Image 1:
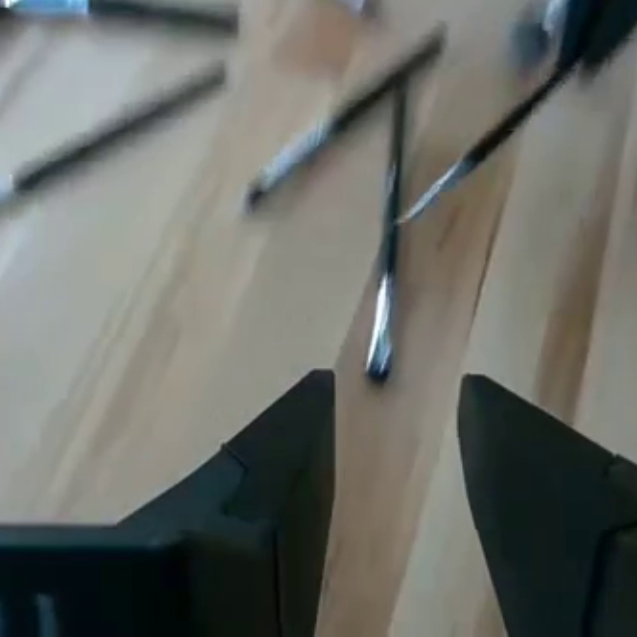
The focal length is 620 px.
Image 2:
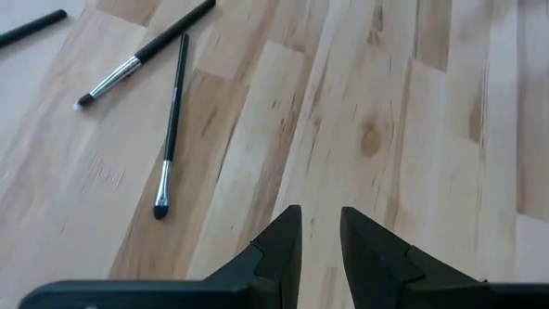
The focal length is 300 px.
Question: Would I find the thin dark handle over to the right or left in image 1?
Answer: left

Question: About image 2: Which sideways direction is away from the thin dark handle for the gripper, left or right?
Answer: right

